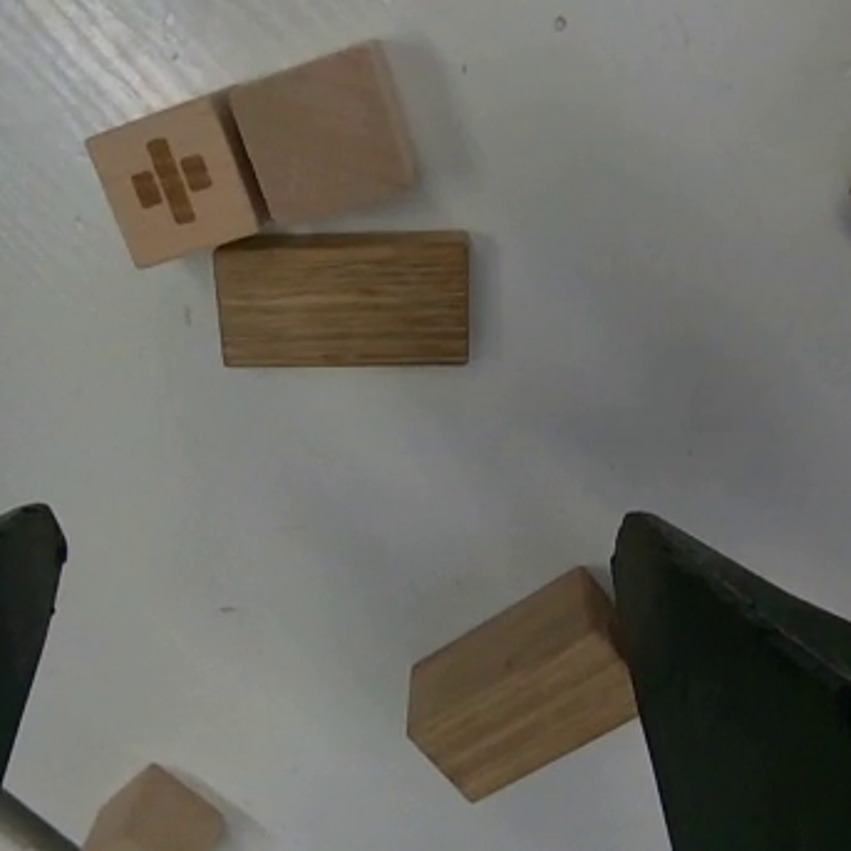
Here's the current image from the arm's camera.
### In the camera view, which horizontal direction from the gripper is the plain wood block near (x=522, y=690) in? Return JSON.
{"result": "right"}

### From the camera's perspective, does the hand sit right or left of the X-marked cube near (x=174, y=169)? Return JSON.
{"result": "right"}

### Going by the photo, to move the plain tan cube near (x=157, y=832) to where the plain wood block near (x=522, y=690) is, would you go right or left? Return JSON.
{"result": "right"}

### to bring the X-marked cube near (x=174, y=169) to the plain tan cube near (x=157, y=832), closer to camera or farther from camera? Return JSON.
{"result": "farther"}

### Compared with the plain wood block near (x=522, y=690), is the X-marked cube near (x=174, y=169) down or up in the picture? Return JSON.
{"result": "up"}

